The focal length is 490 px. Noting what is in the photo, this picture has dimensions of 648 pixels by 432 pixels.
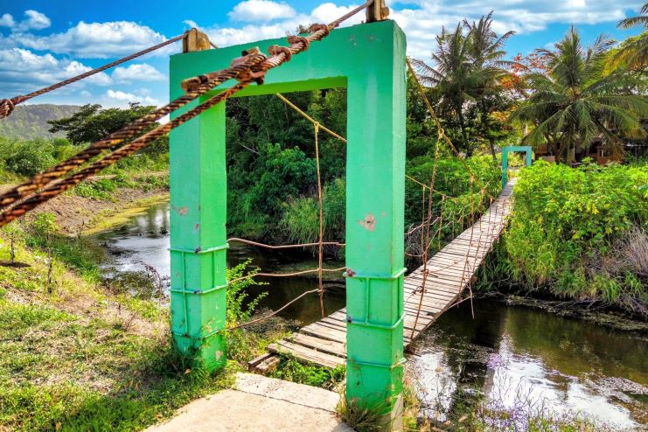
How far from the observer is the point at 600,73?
1339 cm

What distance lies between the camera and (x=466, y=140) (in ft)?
47.3

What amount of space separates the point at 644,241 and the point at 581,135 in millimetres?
7697

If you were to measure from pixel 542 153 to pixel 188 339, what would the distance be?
1624 cm

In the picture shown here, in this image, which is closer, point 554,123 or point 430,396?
point 430,396

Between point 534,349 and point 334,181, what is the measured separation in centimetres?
639

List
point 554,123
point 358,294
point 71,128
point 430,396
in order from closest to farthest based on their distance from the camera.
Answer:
point 358,294 < point 430,396 < point 554,123 < point 71,128

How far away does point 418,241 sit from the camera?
852 centimetres

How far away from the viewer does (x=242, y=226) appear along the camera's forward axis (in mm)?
11234

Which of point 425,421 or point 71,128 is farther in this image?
point 71,128

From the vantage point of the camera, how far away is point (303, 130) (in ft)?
39.4

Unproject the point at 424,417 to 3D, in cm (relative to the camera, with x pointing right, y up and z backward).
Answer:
(52, -105, -252)

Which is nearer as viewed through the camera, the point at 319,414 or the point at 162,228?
the point at 319,414

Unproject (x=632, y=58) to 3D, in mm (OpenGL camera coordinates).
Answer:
(7722, 3949, -12141)

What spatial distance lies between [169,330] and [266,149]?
903 cm

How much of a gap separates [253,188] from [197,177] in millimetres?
9256

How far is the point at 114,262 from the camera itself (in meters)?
7.94

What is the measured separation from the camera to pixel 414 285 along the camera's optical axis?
452 centimetres

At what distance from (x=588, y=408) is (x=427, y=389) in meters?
1.19

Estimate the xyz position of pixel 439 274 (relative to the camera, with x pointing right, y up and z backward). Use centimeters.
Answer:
(121, -61, -507)

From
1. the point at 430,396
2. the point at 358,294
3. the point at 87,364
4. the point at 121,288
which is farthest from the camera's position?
the point at 121,288

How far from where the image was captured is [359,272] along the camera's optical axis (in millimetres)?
2037

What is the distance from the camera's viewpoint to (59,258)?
7.04 m
